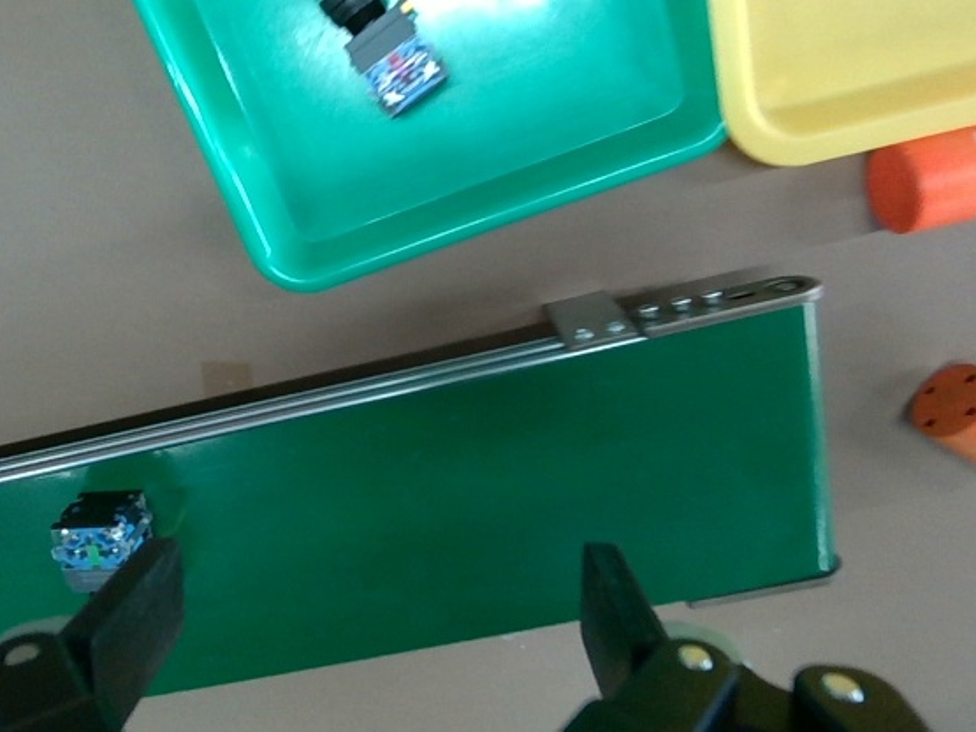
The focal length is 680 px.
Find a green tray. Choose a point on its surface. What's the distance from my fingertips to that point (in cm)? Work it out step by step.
Where the fingertips would meet: pixel (388, 560), depth ≈ 16.4 cm
Green tray: pixel (560, 2), depth ≈ 32.5 cm
Forward = object depth − fingertip depth = 32.5 − 16.4 = 16.1 cm
Right of the fingertips ≈ 7.1 cm
Down from the fingertips ≈ -20.8 cm
Straight-line distance = √(forward² + right² + down²) = √(16.1² + 7.1² + (-20.8)²) = 27.2 cm
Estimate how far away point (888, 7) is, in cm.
32.0
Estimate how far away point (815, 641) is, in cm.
44.1
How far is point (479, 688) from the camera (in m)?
0.464
